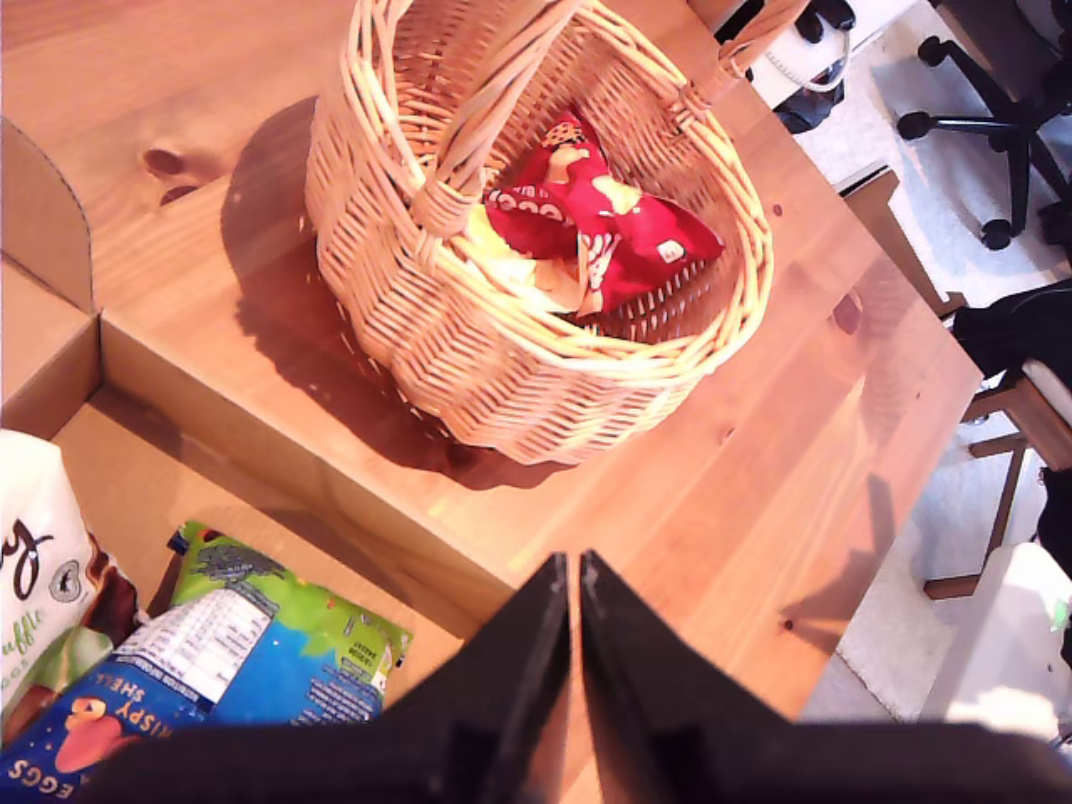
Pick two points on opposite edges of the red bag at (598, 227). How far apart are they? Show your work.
True size: about 9.3 cm
Edge pixels: (528, 158), (661, 288)
Size in pixels = sqrt((661 - 528)^2 + (288 - 158)^2) = 186 px
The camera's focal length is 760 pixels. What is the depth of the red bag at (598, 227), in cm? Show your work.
Depth = focal length * true size / size in pixels = 760 * 9.3 / 186 = 38.0 cm
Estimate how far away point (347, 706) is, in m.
0.276
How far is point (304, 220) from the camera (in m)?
0.376
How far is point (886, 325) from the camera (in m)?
0.571
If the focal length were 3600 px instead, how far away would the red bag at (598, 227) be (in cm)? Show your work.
Depth = focal length * true size / size in pixels = 3600 * 9.3 / 186 = 180.0 cm
